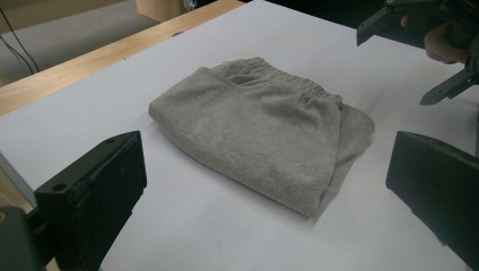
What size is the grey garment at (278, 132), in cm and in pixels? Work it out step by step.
Real size ≈ 22.2 cm
Edges: (179, 82), (348, 168)
Size in pixels = √((348 − 179)² + (168 − 82)²) = 190 px
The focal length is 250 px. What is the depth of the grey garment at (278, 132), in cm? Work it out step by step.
Depth = focal length × real size ÷ size in pixels = 250 × 22.2 ÷ 190 = 29.2 cm
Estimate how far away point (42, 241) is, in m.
0.053
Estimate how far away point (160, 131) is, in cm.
30.4
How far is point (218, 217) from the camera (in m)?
0.233
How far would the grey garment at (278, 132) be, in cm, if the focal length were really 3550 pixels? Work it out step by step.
Depth = focal length × real size ÷ size in pixels = 3550 × 22.2 ÷ 190 = 414.8 cm
